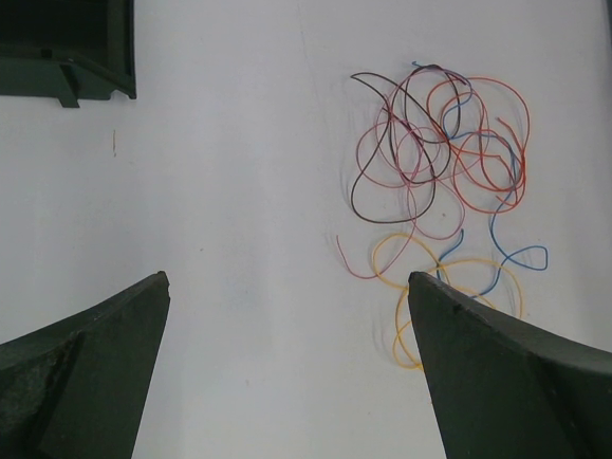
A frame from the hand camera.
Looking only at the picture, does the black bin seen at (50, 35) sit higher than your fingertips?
Yes.
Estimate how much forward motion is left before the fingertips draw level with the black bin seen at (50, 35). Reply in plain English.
29.1 cm along the approach axis.
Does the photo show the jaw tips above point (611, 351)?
Yes.
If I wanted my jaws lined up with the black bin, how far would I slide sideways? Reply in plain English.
From here, 21.6 cm to the left.
